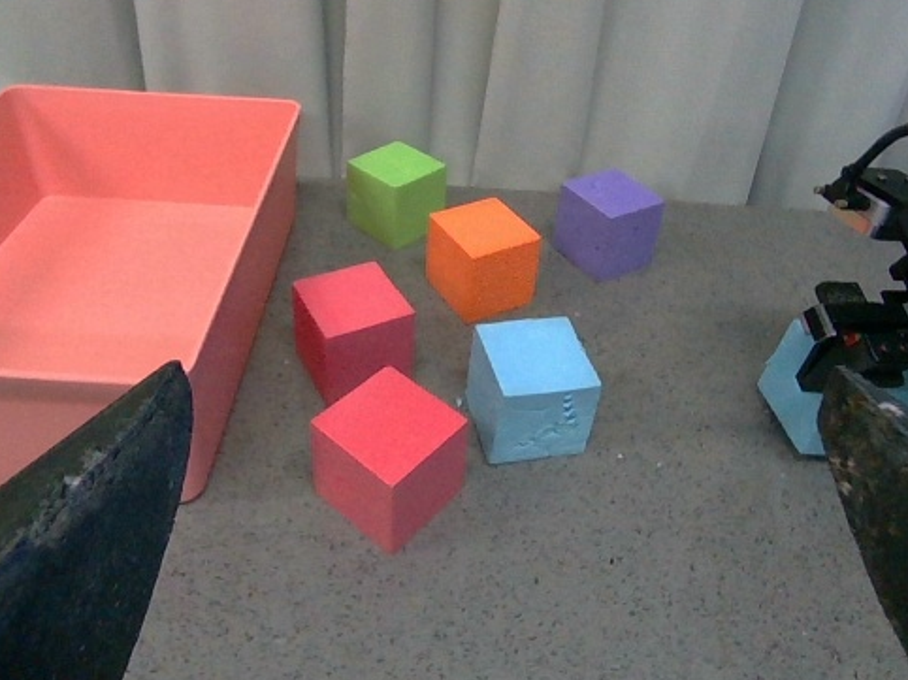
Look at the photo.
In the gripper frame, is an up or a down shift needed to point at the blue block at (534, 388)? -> down
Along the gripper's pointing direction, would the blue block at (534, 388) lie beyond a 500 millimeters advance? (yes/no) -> no
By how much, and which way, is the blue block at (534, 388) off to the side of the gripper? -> 4.9 centimeters to the right
